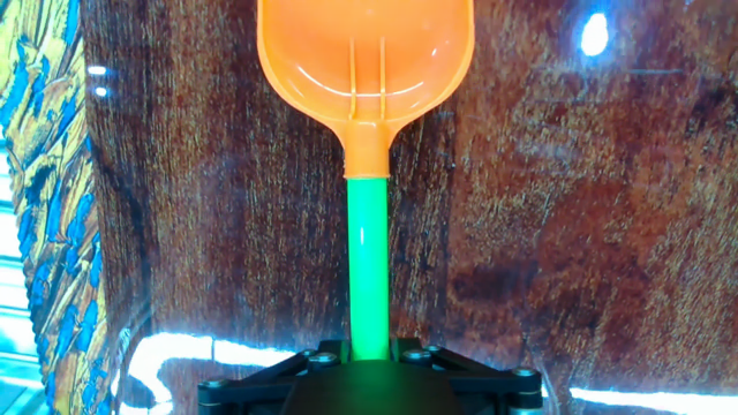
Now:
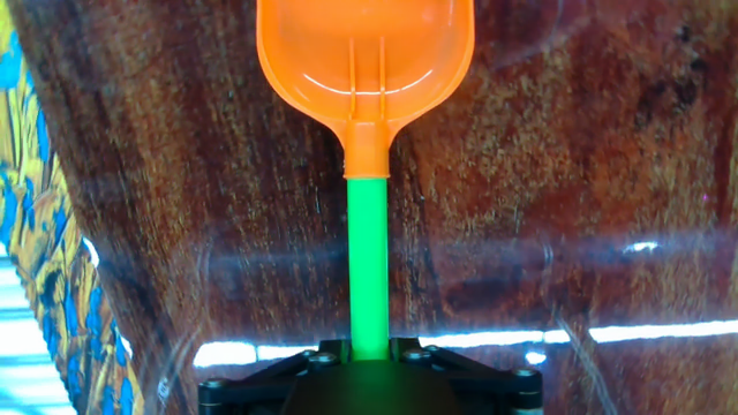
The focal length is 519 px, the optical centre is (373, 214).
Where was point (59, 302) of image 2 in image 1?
[42, 203]
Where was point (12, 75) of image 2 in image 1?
out of view
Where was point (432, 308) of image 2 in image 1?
[436, 290]
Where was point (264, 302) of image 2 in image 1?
[261, 248]
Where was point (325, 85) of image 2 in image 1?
moved
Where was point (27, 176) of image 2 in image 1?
[44, 55]
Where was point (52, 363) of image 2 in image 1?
[17, 271]
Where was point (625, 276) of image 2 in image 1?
[642, 295]
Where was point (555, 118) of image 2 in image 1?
[607, 106]
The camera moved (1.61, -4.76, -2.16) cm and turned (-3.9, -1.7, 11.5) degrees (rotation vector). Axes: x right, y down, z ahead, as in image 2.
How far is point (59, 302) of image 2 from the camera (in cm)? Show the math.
Match in image 1: (42, 203)
Lens distortion: small
Without the rotation = (42, 203) rotated by (3.9, 1.7, -11.5) degrees = (64, 232)
Disparity in y = 232 - 302 = -70 px
Pixels from centre = 232 - 214 = 18 px
Depth = (focal length * move down - pixels from centre * move ahead) / disparity = (519 * (-4.76) - 18 * (-2.16)) / (-70) = (-2470.44 - (-38.88)) / (-70) = -2431.56 / (-70) = 34.7 cm
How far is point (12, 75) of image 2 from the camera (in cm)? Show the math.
Match in image 1: out of view, so can't triangulate
Depth ≈ 27.9 cm
